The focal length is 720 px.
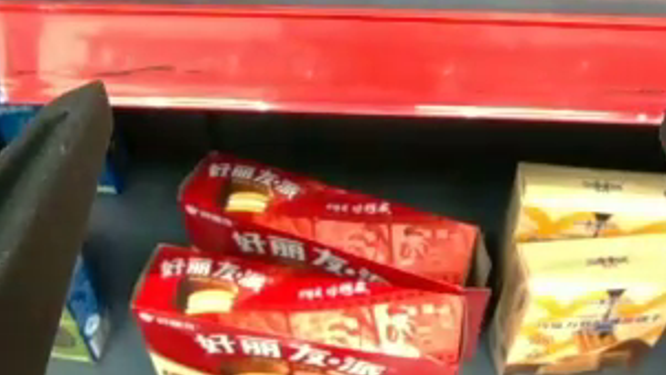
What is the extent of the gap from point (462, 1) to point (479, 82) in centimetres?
3.3

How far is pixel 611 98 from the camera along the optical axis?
0.277 meters

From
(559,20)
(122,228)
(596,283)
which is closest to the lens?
(559,20)

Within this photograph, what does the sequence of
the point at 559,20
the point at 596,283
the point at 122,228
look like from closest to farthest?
the point at 559,20 → the point at 596,283 → the point at 122,228

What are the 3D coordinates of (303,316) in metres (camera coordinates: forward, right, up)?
(0.529, -0.021, -0.092)

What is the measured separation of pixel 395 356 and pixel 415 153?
0.254m

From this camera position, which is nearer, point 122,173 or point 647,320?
point 647,320

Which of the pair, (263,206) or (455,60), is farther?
(263,206)

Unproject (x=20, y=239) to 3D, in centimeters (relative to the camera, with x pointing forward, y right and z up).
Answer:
(8.8, -3.8, -0.6)

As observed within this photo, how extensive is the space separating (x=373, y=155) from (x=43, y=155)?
0.629 metres

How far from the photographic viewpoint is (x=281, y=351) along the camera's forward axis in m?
0.537

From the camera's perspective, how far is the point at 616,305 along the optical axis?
52.6 cm

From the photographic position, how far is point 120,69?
283 mm

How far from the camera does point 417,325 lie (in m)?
0.528

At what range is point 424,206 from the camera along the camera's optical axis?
0.679 meters

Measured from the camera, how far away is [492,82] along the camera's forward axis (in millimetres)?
276

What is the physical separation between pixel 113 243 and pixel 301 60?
0.466 metres

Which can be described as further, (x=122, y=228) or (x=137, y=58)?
(x=122, y=228)

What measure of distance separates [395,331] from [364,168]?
225 mm

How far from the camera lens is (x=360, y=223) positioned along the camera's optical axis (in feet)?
1.833

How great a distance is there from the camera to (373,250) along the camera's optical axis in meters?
0.550

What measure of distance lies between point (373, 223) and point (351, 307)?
0.224 feet

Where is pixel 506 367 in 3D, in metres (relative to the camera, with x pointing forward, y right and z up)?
(0.579, 0.137, -0.141)
